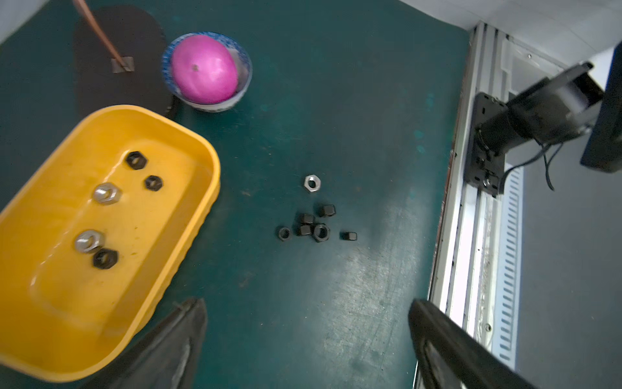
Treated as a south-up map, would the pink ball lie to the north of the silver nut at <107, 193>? no
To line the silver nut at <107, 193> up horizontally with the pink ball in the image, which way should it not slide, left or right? left
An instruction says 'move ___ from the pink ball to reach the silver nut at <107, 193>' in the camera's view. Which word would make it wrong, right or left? right
